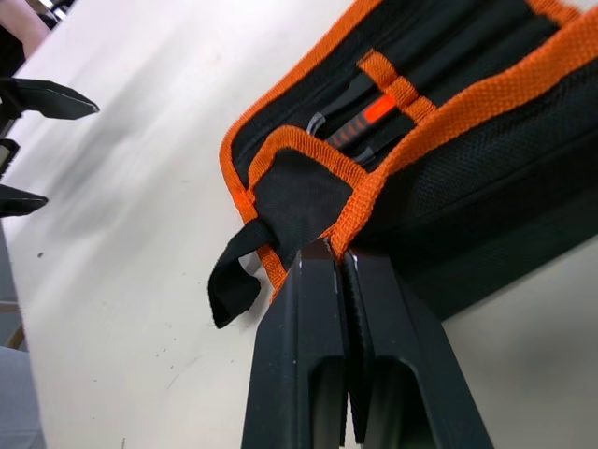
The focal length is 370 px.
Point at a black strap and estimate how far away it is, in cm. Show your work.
Location: (234, 289)
Edges: (215, 323), (264, 224)
Span in the image = √((264 − 215)² + (323 − 224)²) = 110 px
Actual span ≈ 4.9 cm
Distance from the camera = focal length × actual span ÷ span in the image = 370 × 4.9 ÷ 110 = 16.5 cm
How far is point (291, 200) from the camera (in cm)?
16.7
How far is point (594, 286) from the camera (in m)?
0.104
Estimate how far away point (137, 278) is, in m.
0.221
